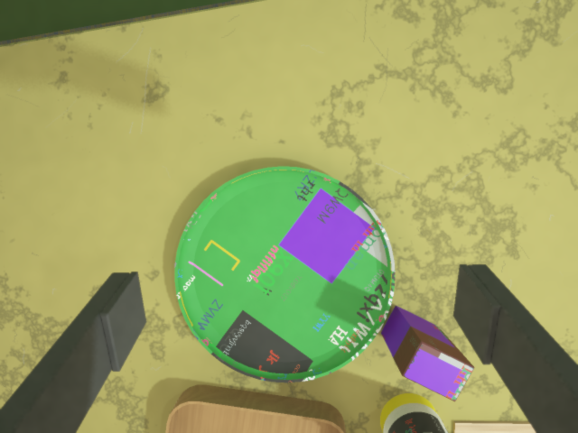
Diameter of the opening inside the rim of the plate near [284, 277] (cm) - 16.0cm
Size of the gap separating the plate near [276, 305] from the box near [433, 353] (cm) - 0.6cm
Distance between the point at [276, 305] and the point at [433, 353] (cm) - 12.2cm
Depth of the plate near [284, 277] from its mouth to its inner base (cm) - 1.1cm
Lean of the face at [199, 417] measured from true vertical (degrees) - 90°
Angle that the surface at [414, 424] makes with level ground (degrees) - 90°
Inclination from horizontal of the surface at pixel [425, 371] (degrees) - 0°
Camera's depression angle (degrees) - 84°
